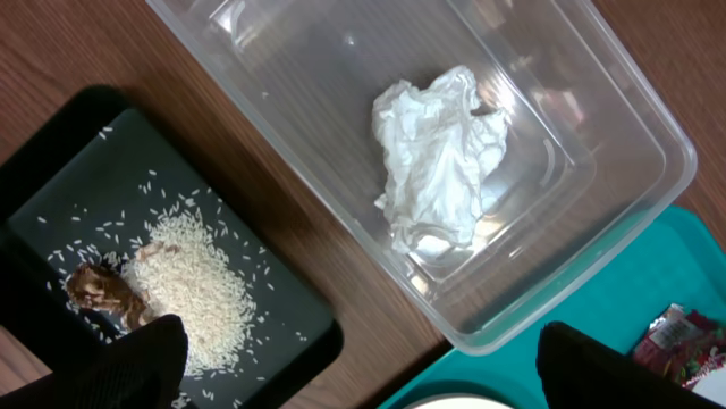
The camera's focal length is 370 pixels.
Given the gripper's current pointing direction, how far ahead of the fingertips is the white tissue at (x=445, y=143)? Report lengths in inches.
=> 7.2
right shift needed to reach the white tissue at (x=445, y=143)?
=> Yes
